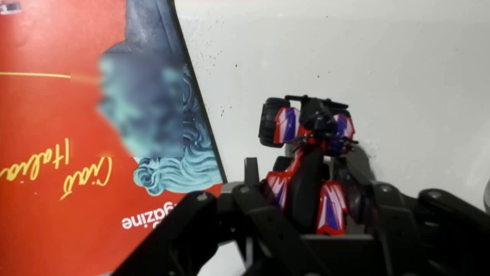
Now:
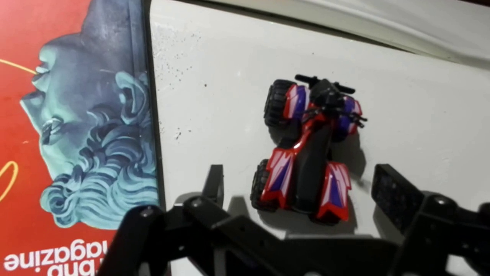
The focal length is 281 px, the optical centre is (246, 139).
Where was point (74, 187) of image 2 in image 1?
[155, 166]
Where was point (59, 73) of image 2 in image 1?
[120, 79]
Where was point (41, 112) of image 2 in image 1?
[115, 113]
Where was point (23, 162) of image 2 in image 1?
[113, 154]
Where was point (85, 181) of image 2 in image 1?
[161, 161]
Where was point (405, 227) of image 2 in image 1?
on the gripper
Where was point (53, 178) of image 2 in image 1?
[138, 162]
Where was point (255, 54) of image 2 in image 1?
[273, 29]
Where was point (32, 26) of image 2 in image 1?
[86, 43]
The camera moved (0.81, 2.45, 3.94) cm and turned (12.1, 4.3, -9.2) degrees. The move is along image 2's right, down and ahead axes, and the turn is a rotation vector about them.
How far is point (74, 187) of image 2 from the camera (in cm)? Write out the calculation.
Match in image 1: (155, 166)
Lens distortion: small
Corrected for the turn = (155, 166) rotated by (-12.1, -4.3, 9.2) degrees = (119, 211)
Parallax in x = 119 − 74 = 45 px
Pixels from centre = 119 − 246 = -127 px
Depth = (focal length × move right − pixels from centre × move ahead) / parallax = (281 × 0.81 − (-127) × 3.94) / 45 = (227.61 − (-500.38)) / 45 = 727.99 / 45 = 16.2 cm
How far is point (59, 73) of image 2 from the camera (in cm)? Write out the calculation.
Match in image 1: (120, 79)
Lens distortion: small
Corrected for the turn = (120, 79) rotated by (-12.1, -4.3, 9.2) degrees = (105, 117)
Parallax in x = 105 − 59 = 46 px
Pixels from centre = 105 − 246 = -141 px
Depth = (focal length × move right − pixels from centre × move ahead) / parallax = (281 × 0.81 − (-141) × 3.94) / 46 = (227.61 − (-555.54)) / 46 = 783.15 / 46 = 17.0 cm
